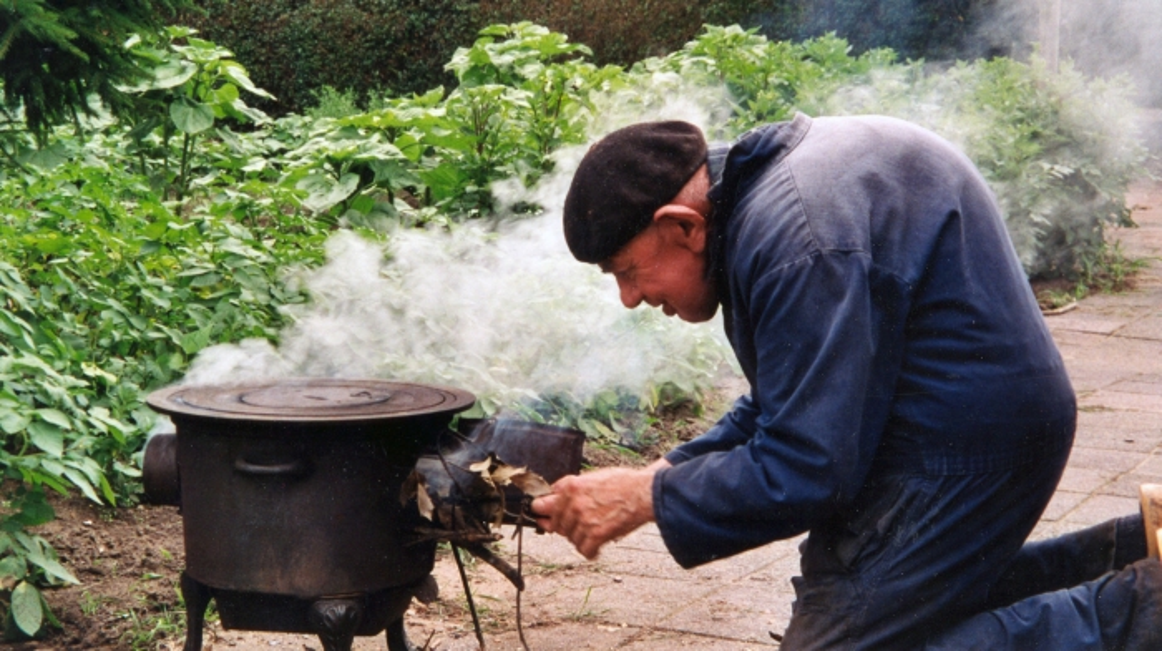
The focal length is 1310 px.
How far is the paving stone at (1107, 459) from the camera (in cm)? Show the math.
Edges: (1071, 452), (1144, 459)
True span ~ 32.2 cm
Apparent span = sqrt((1144 - 1071)**2 + (459 - 452)**2) = 73 px
Depth = focal length * true span / apparent span = 1310 * 32.2 / 73 = 577.8 cm
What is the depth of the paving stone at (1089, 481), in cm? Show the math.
Edges: (1064, 471), (1113, 476)
True span ~ 20.3 cm
Apparent span = sqrt((1113 - 1064)**2 + (476 - 471)**2) = 49 px
Depth = focal length * true span / apparent span = 1310 * 20.3 / 49 = 542.7 cm
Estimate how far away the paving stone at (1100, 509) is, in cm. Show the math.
Edges: (1063, 520), (1137, 498)
True span ~ 29.3 cm
Apparent span = sqrt((1137 - 1063)**2 + (520 - 498)**2) = 77 px
Depth = focal length * true span / apparent span = 1310 * 29.3 / 77 = 498.5 cm
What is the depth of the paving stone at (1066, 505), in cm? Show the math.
Edges: (1041, 521), (1076, 492)
True span ~ 17.4 cm
Apparent span = sqrt((1076 - 1041)**2 + (521 - 492)**2) = 45 px
Depth = focal length * true span / apparent span = 1310 * 17.4 / 45 = 506.5 cm
